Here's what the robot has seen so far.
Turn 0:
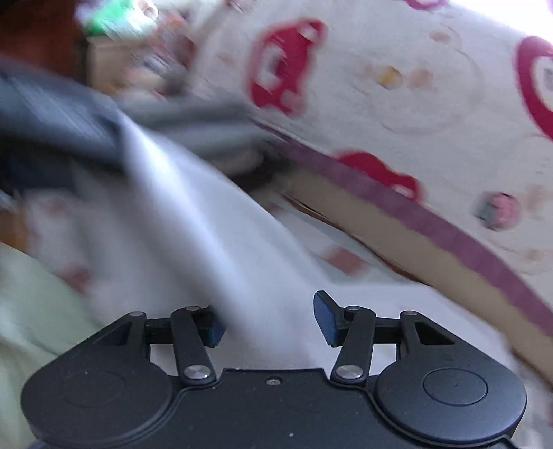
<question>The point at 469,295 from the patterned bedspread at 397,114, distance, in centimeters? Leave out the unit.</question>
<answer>36.0</answer>
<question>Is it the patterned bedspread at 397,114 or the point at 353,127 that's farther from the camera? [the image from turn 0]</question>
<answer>point at 353,127</answer>
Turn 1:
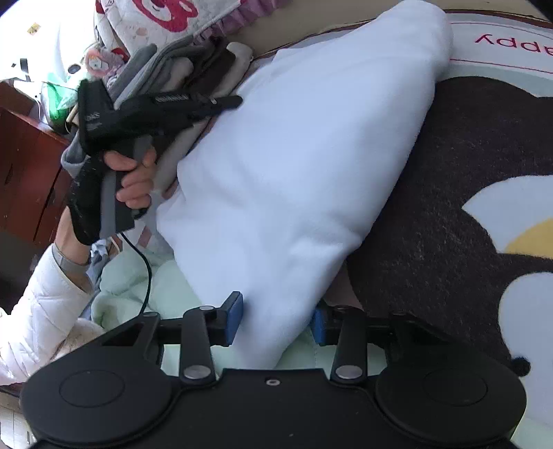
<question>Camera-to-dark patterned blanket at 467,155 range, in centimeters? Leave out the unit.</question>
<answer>12.7</answer>
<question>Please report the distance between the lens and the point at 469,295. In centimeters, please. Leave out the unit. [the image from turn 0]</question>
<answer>37.6</answer>
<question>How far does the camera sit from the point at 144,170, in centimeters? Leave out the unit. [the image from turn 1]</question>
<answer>25.5</answer>
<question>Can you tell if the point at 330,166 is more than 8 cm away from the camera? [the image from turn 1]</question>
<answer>Yep.</answer>
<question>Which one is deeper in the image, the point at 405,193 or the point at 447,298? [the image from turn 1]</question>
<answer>point at 405,193</answer>
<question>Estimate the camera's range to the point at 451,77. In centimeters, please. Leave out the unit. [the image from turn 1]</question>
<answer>15.2</answer>
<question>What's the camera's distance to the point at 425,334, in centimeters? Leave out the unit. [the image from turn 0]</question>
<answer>8.0</answer>
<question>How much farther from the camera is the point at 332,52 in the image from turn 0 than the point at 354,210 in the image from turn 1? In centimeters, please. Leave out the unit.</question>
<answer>26.0</answer>
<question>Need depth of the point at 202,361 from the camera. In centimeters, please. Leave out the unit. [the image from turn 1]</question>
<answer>6.2</answer>
